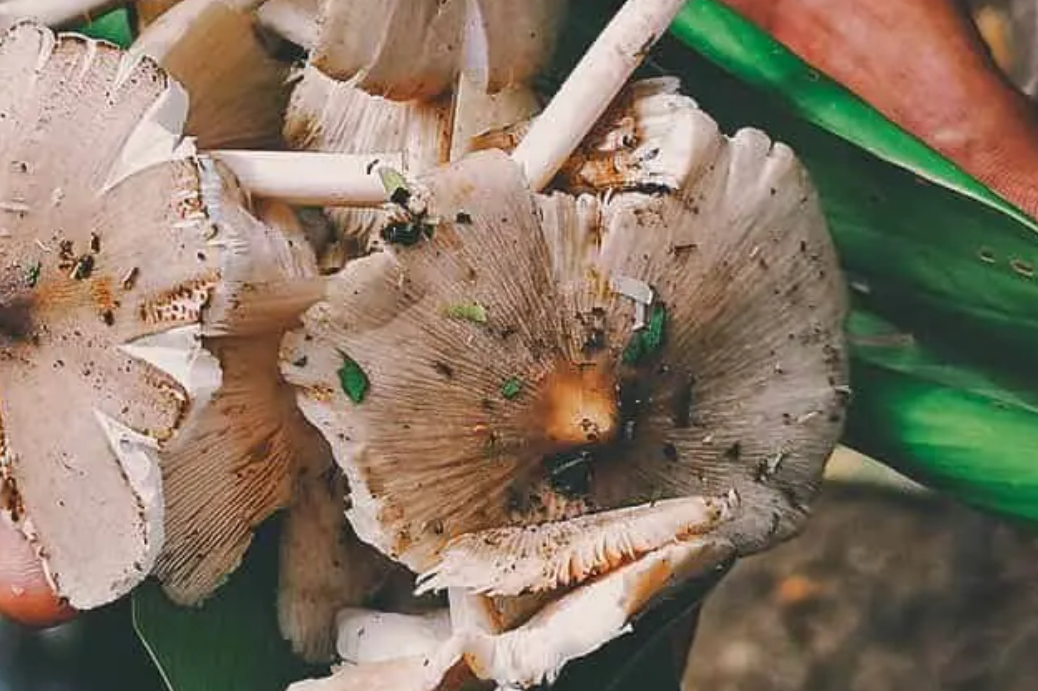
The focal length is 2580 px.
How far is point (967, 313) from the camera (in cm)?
32.6
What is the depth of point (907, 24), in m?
0.35
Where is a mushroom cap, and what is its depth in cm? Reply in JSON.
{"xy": [73, 298], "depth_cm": 30.6}
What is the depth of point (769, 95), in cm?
32.7
